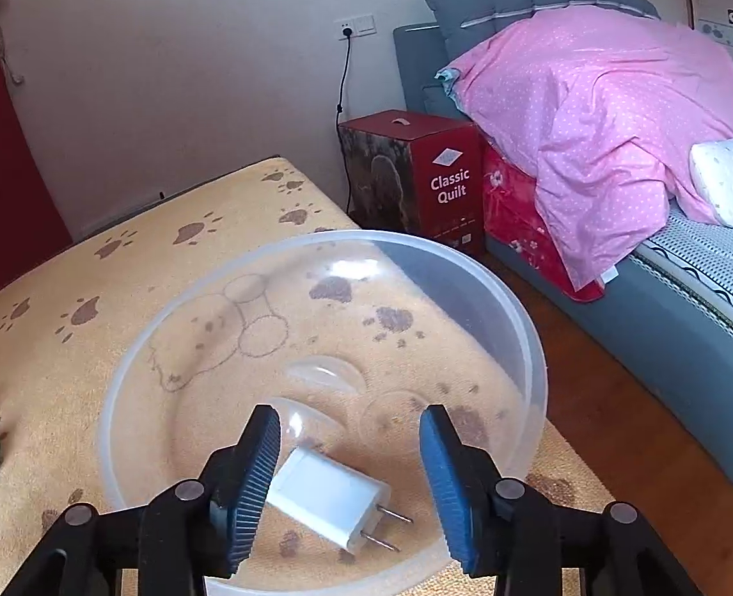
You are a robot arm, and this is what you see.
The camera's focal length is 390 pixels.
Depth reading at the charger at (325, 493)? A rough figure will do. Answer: The depth is 5 inches.
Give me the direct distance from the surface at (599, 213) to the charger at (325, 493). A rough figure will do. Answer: Somewhere around 38 inches.
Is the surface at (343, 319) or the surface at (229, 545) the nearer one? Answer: The surface at (229, 545), by the look of it.
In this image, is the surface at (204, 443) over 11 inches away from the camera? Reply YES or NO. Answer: NO
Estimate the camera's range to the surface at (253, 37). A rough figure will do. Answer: The depth is 49 inches.
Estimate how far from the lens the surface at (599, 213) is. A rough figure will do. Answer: That's 33 inches.
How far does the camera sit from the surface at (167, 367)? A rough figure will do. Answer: Roughly 9 inches from the viewpoint.
